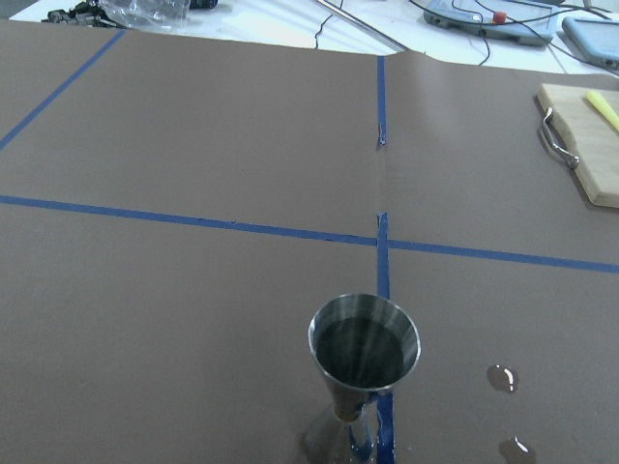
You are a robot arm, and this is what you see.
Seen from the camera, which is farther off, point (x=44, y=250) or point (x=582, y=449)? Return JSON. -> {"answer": "point (x=44, y=250)"}
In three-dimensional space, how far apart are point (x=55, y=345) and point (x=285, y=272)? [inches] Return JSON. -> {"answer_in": 6.8}
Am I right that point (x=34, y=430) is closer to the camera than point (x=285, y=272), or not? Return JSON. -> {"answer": true}
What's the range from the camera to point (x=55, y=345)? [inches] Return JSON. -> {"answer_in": 12.3}
